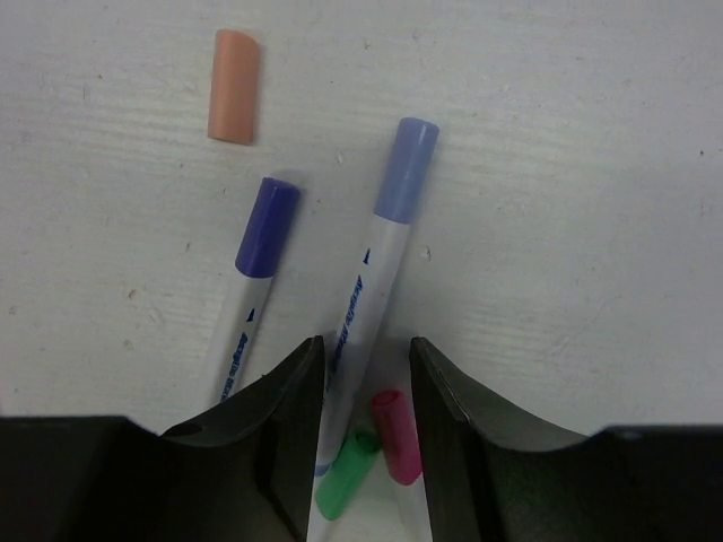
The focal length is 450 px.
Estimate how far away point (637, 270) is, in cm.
14.5
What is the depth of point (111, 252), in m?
0.148
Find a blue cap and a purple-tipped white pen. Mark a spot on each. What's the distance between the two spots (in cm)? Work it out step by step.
Blue cap: pixel (412, 149), depth ≈ 13.2 cm
Purple-tipped white pen: pixel (272, 215), depth ≈ 13.7 cm
Offset across the image ≈ 4.7 cm
Depth offset = 13.7 - 13.2 = 0.5 cm
Straight-line distance = √(offset across the image² + depth offset²) = √(4.7² + 0.5²) = 4.7 cm
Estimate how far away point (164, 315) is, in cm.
15.3
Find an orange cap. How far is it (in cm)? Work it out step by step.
Position in the image: (234, 79)
Edge pixels: (230, 142), (238, 31)
Span in the image = √((238 - 230)² + (142 - 31)²) = 111 px
True span ≈ 3.1 cm
Distance from the camera = focal length · true span / span in the image = 450 · 3.1 / 111 = 12.6 cm
